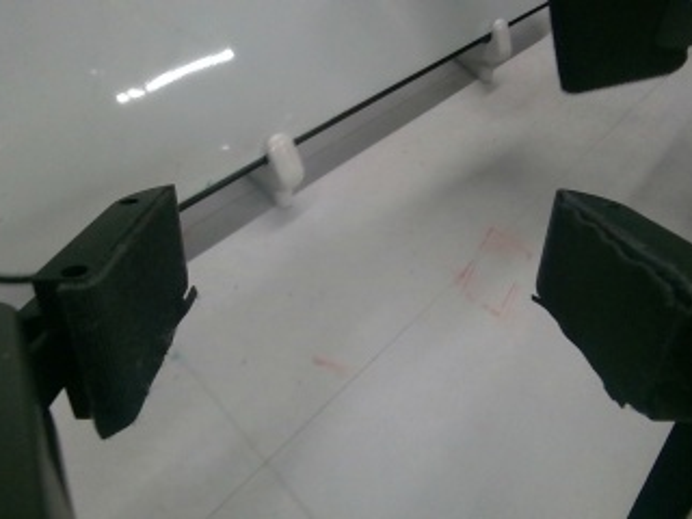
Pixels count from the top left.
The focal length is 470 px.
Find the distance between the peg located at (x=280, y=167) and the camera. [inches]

around 7.5 in

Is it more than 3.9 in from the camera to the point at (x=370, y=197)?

yep

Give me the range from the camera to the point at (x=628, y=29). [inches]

around 7.4 in

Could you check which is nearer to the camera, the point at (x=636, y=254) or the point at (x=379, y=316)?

the point at (x=636, y=254)

